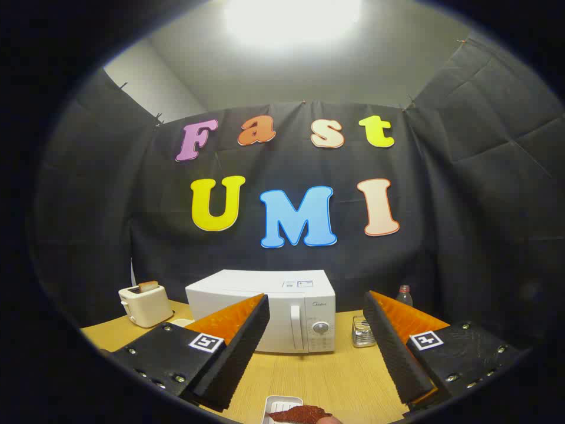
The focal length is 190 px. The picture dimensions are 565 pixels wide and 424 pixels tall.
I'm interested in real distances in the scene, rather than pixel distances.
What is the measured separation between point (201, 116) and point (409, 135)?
4.416ft

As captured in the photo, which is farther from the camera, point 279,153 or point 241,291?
point 279,153

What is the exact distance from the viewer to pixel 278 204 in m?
0.902

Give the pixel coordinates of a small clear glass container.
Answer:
(364, 331)

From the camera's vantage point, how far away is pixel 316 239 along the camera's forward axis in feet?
2.712

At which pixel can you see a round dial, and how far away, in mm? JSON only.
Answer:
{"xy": [321, 327], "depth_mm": 378}

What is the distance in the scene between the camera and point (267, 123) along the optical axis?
3.417 ft

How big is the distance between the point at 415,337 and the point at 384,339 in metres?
0.029

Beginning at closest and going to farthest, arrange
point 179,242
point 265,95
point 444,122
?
point 444,122 < point 179,242 < point 265,95

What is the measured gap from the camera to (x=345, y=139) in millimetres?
939

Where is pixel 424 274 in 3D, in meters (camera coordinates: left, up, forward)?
(-0.607, -0.312, 0.629)

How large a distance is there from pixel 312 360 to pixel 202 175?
106.9cm

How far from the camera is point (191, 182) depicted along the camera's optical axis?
3.275 ft

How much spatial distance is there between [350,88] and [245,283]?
2.109 metres

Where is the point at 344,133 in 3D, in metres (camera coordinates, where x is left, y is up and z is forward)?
(-0.321, 0.503, 0.950)

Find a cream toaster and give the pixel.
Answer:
(145, 304)

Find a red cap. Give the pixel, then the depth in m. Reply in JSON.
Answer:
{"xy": [405, 290], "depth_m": 0.411}

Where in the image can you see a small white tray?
[276,406]

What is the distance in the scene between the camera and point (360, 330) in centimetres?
40.8

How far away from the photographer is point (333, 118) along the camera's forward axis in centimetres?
99.0

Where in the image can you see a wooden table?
(323, 377)

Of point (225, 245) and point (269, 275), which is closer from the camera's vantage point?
point (269, 275)

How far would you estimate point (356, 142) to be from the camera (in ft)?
3.014
